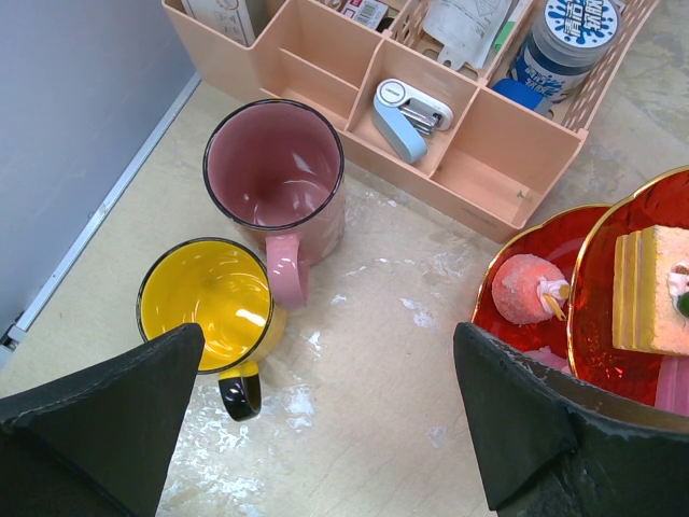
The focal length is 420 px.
Suppose the pink sweet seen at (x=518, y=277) is to be moved into the yellow mug seen at (x=209, y=282)'s column of the photo. Is the needed shift toward the right? no
Which of the pink mug seen at (x=273, y=158) or the pink sweet would a right-to-left scan of the image pass over first? the pink sweet
If the yellow mug seen at (x=209, y=282) gets towed away from the middle of the image, which side goes last, right or left? right
Ranking the objects by how close they appear to the image's bottom edge, closest first, does the pink sweet rank above the pink mug seen at (x=273, y=158)? yes
